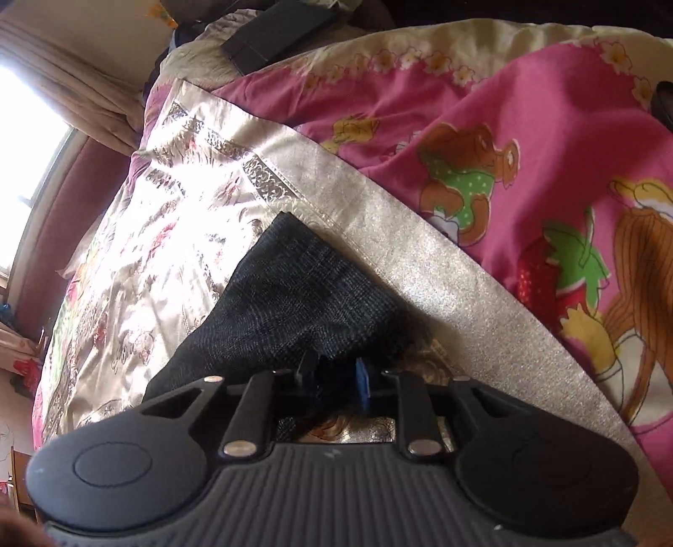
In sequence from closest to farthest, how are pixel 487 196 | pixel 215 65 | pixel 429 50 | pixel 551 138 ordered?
pixel 551 138
pixel 487 196
pixel 429 50
pixel 215 65

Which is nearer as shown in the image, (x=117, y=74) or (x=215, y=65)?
(x=215, y=65)

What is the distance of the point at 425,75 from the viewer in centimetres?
19.4

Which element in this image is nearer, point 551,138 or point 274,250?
point 551,138

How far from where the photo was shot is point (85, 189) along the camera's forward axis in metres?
1.418

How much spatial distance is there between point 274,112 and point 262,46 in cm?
18.0

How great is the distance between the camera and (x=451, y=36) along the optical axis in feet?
0.582

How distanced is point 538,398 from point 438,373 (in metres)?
0.051

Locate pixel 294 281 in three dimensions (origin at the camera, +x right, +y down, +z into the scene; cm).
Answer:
(-2.2, -0.1, 17.9)

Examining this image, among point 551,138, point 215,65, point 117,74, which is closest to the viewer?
point 551,138

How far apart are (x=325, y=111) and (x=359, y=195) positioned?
0.343 ft

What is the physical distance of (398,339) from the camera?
140mm

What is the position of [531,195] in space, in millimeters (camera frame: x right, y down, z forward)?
(83, -37, 108)

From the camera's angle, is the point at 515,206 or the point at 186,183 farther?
the point at 186,183

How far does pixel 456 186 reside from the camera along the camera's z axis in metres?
0.166

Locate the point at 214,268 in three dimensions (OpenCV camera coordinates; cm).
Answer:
(-11.5, -1.5, 29.0)

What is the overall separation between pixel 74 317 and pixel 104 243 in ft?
0.856

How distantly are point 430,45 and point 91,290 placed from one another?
844mm

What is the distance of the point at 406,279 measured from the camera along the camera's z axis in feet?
0.561

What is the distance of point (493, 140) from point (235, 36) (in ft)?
1.723

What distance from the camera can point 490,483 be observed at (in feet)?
0.144

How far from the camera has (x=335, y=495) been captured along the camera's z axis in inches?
1.78

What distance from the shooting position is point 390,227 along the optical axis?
190 mm
